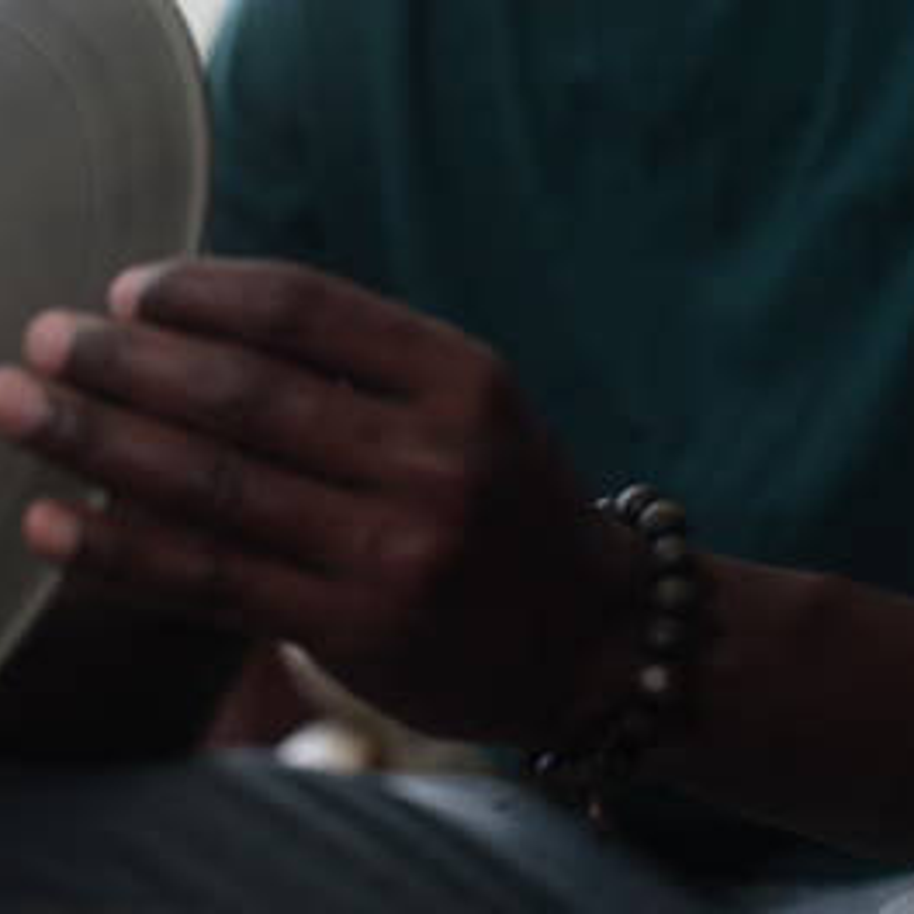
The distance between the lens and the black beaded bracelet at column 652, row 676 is 55 cm.
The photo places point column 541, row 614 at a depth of 53 cm.
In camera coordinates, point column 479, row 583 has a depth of 52 cm.
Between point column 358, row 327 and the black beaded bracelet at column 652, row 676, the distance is 11 cm.
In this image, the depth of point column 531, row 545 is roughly 53 cm.
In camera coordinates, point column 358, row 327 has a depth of 51 cm.
